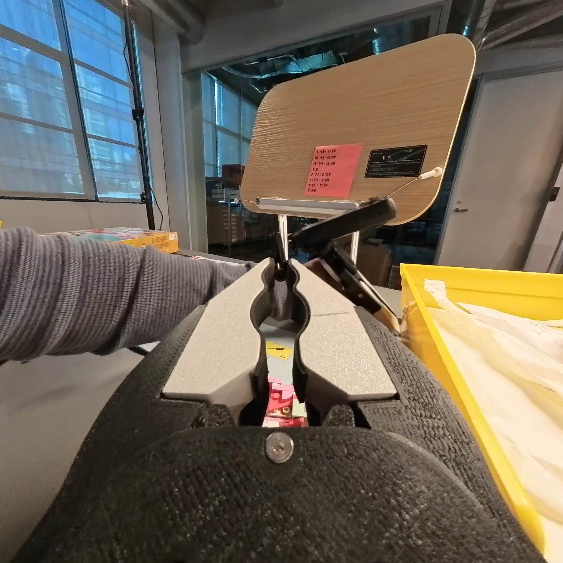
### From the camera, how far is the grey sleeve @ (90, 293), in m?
0.189 metres, roughly.

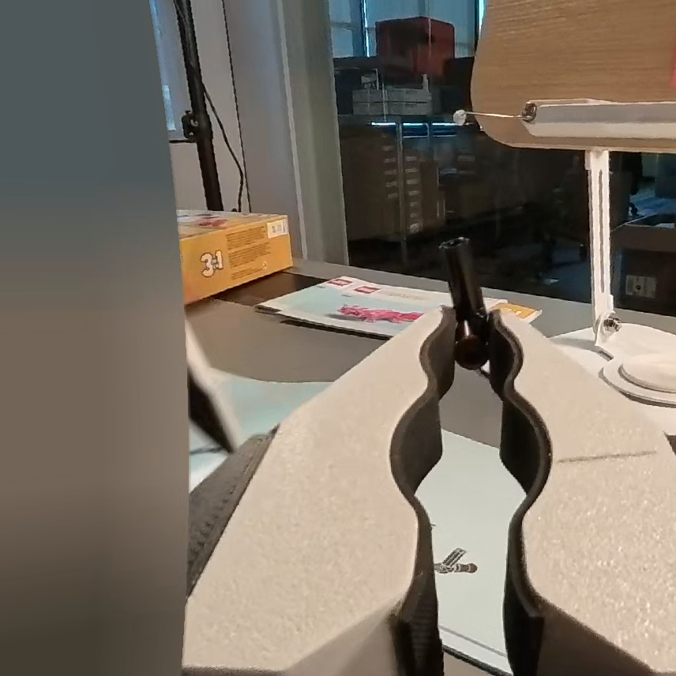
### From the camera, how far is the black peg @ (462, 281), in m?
0.139 metres, roughly.

